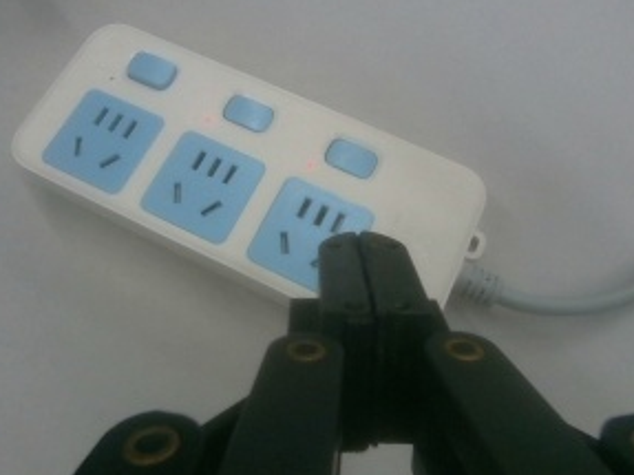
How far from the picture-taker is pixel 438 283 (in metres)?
0.16

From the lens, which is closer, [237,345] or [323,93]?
[237,345]

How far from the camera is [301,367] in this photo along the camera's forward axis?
67mm

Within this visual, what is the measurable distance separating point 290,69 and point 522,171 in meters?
0.11

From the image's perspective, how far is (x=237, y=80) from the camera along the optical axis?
0.598 ft

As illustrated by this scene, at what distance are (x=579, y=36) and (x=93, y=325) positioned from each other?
0.25 meters

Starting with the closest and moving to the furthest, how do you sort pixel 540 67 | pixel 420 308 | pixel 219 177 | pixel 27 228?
pixel 420 308 < pixel 219 177 < pixel 27 228 < pixel 540 67

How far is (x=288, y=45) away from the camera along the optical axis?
22.2cm

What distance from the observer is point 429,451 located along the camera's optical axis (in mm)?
70

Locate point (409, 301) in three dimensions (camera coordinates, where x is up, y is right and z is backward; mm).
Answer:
(-11, 16, -84)

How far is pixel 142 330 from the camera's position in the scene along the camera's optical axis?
0.18 meters

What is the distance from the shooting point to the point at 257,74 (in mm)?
217

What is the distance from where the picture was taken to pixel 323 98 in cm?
21.4

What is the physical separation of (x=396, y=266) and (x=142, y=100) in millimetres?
128

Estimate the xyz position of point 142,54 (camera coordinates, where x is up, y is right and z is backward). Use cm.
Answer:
(7.0, -6.7, -18.3)

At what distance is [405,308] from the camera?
8.3cm

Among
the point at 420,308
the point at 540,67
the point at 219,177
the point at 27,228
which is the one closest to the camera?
the point at 420,308

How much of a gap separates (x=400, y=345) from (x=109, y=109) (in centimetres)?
14.8

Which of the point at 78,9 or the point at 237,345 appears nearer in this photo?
the point at 237,345

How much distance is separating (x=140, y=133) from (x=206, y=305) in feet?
0.22

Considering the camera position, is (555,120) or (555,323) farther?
(555,120)

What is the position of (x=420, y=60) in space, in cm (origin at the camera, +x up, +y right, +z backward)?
(8.1, 4.8, -22.0)

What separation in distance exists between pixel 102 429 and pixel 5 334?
5.3cm
